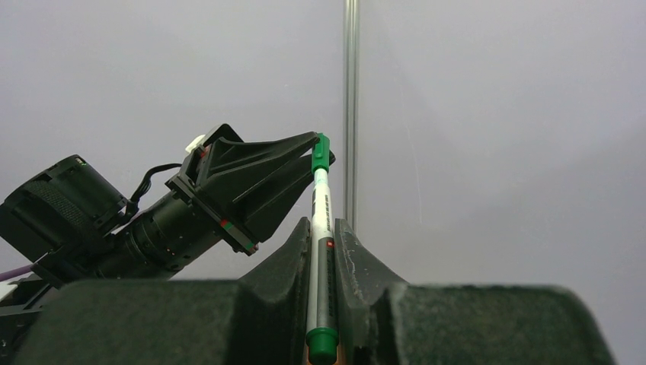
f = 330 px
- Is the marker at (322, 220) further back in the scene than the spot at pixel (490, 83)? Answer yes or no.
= no
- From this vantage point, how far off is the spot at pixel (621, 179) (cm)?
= 55.5
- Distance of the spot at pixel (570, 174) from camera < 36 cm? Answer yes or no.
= no
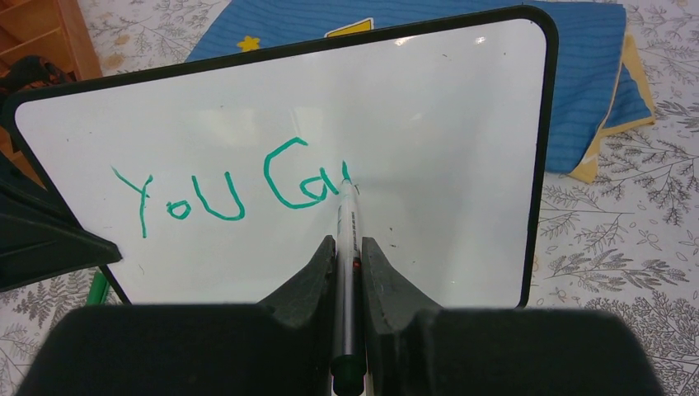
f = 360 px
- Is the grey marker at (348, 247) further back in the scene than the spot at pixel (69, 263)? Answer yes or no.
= no
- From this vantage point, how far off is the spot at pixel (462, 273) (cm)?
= 24.2
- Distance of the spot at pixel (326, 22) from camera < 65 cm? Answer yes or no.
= yes
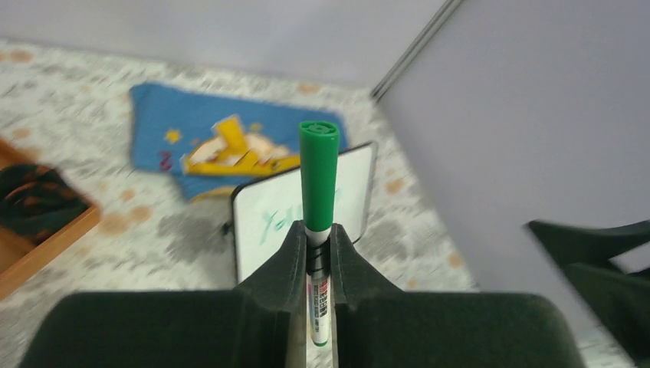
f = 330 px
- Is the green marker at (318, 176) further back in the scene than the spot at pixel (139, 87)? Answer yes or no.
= no
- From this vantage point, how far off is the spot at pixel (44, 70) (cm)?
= 55.8
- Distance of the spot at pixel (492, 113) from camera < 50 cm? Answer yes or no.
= no
